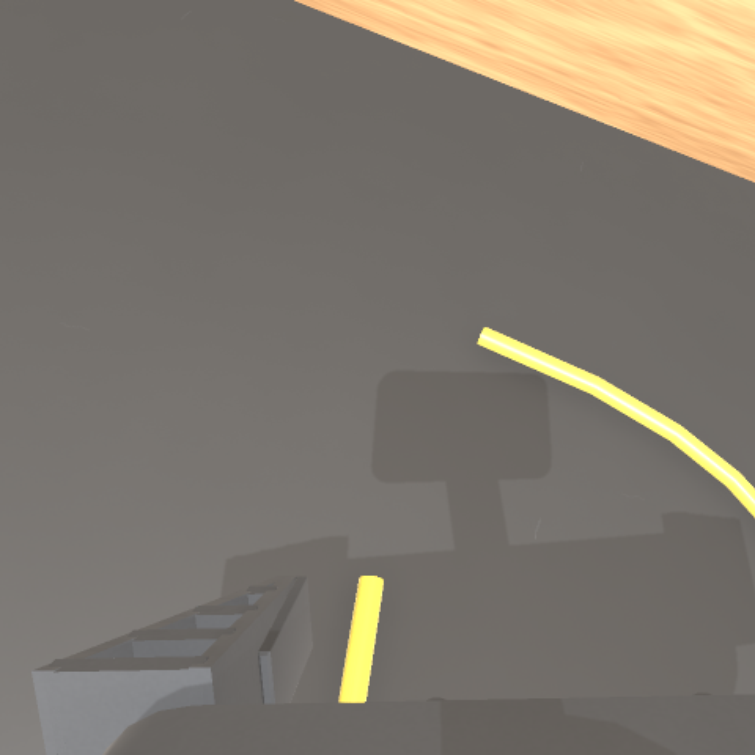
The surface at (578, 147) appears at a camera distance of thirty-two centimetres.
In the pointing direction, the distance still to close between the jaws and the surface at (681, 685) is five centimetres.
To center the surface at (578, 147) on the tool axis, the gripper moves three centimetres to the right and eleven centimetres up.
The surface at (27, 164) is located twenty-one centimetres from the end effector's fingertips.
Horizontally, the surface at (681, 685) is offset from the gripper to the right.
